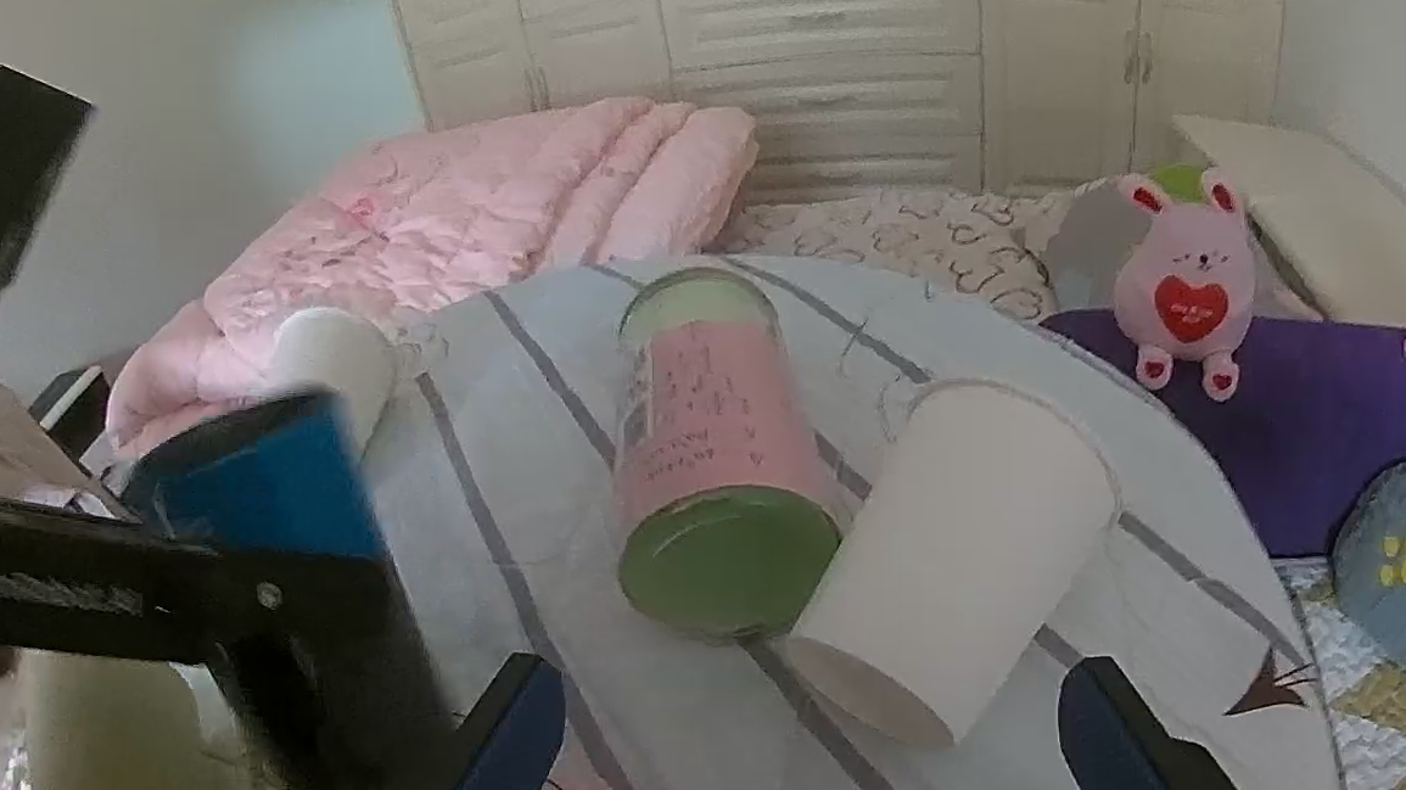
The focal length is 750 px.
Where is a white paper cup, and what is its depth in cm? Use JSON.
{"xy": [987, 511], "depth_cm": 18.6}
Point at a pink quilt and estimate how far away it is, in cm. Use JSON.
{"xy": [426, 220], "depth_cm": 101.6}
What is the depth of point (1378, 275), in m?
0.803
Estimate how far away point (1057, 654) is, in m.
0.213
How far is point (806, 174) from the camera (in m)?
1.891
